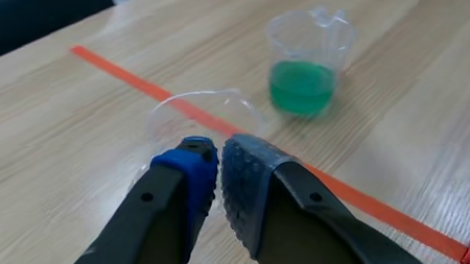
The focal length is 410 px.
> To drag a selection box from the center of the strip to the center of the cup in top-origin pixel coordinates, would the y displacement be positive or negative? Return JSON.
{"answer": "negative"}
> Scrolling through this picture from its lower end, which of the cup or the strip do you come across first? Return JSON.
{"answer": "the strip"}
